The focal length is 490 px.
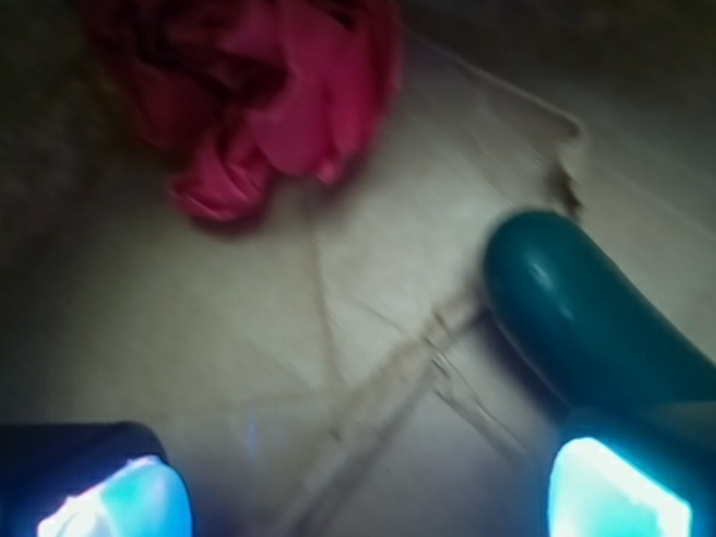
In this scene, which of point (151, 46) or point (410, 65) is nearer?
point (151, 46)

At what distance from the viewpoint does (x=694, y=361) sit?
0.079 m

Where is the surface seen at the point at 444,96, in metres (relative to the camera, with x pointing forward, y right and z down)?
(0.109, 0.019, -0.038)

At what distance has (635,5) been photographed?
97 millimetres

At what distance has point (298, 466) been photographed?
0.096 metres

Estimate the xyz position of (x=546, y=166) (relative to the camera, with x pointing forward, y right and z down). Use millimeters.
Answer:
(104, 40, -22)

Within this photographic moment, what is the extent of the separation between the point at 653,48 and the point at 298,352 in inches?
3.84

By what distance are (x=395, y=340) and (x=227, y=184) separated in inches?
1.78

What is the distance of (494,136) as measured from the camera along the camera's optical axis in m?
0.106

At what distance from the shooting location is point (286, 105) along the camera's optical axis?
0.255ft

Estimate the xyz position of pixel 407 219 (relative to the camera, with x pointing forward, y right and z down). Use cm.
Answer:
(10.4, 1.0, -1.0)

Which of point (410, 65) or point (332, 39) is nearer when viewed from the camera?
point (332, 39)

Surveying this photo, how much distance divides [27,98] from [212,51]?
0.049 m

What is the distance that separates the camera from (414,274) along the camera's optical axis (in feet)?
0.335

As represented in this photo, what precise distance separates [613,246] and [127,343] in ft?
0.349

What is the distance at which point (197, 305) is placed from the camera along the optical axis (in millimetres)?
105

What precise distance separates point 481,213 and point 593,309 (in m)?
0.033

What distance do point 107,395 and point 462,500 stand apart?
7.8 cm

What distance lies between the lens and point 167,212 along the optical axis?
10.9 centimetres

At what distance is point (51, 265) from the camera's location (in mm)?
109

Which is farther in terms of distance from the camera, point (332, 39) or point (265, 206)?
point (265, 206)
